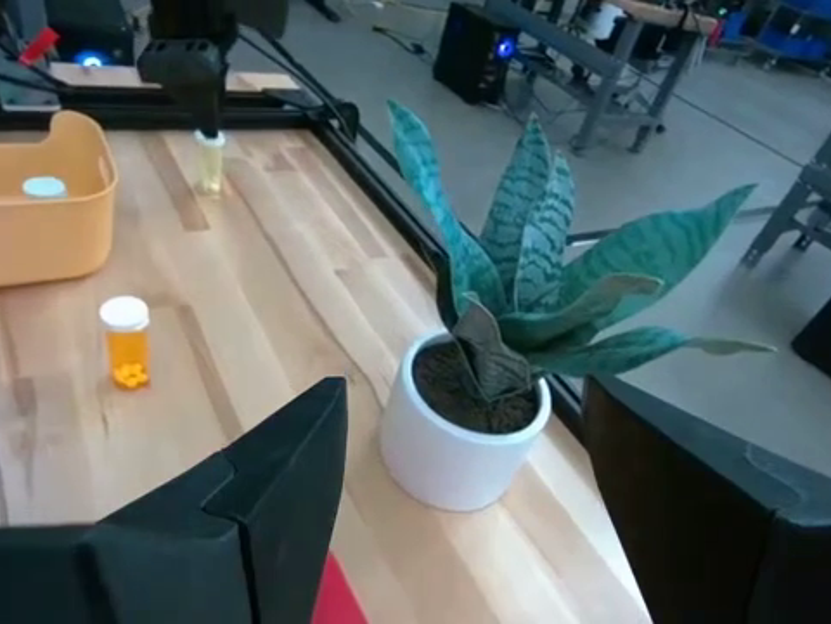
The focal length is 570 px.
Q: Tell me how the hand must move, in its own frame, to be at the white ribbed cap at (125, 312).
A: Left by 0.190 m / down by 0.065 m / forward by 0.218 m.
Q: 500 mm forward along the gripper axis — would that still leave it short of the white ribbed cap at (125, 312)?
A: No.
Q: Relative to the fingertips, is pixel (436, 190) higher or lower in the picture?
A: Higher.
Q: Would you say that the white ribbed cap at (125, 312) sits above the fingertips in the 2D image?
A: Yes.
